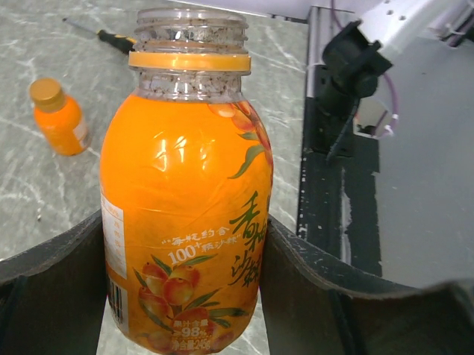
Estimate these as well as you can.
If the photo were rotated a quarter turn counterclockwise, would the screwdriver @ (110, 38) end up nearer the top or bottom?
Bottom.
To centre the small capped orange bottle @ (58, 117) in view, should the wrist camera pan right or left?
Left.
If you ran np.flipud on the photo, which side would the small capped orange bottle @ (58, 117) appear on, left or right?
Left.
